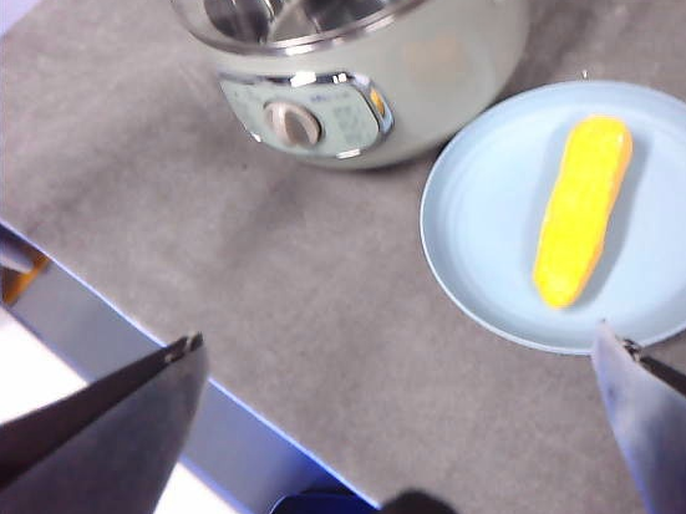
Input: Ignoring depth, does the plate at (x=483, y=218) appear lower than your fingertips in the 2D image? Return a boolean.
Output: False.
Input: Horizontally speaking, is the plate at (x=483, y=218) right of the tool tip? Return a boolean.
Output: true
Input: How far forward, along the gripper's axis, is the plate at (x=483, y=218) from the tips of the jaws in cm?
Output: Around 25.3 centimeters to go.
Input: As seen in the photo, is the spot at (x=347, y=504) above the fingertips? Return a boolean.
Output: False.
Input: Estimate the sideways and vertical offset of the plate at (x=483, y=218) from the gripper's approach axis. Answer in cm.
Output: Shift 5.5 centimeters to the right and 5.5 centimeters down.
